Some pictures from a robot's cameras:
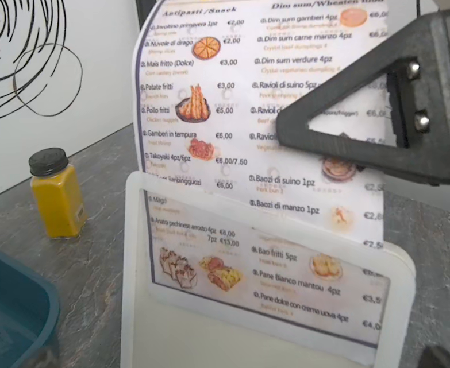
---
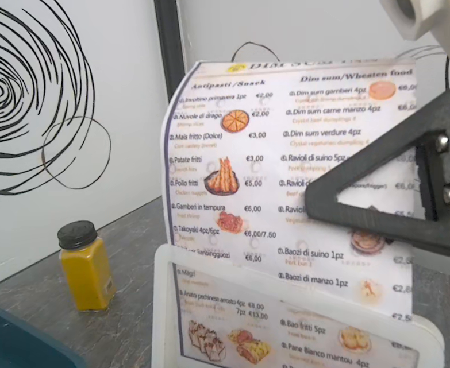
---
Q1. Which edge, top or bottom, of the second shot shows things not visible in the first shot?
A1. Top

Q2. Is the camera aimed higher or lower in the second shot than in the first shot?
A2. Higher

